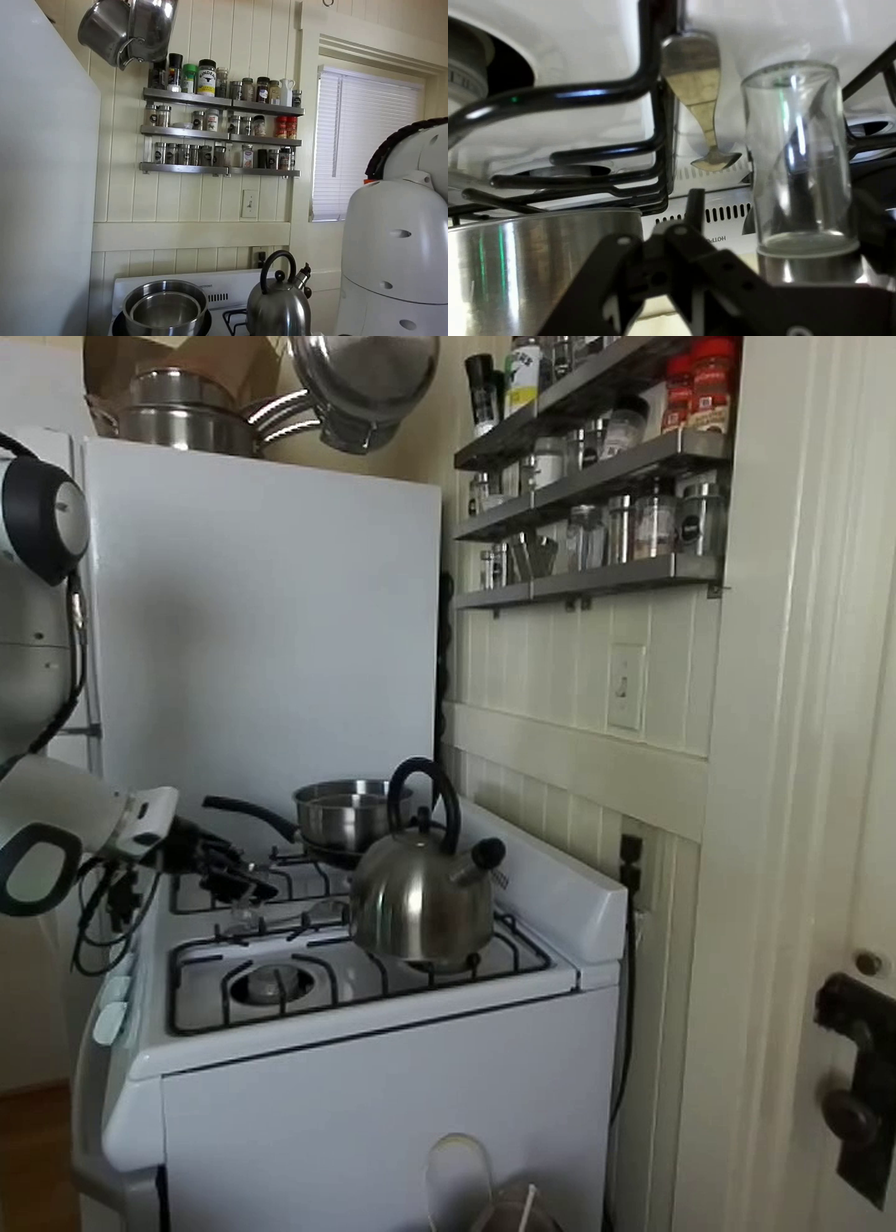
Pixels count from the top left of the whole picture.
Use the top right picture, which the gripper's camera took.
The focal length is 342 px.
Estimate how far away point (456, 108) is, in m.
0.155
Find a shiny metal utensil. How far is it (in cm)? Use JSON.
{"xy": [699, 84], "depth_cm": 14.9}
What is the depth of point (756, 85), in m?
0.155
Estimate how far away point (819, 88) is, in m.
0.150
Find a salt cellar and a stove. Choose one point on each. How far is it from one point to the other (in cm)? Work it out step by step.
Salt cellar: at (799, 159), depth ≈ 14.8 cm
Stove: at (573, 28), depth ≈ 13.5 cm
Gap across the image ≈ 10.6 cm
Depth gap = 14.8 - 13.5 = 1.3 cm
Straight-line distance = sqrt(gap across the image^2 + depth gap^2) = sqrt(10.6^2 + 1.3^2) = 10.7 cm
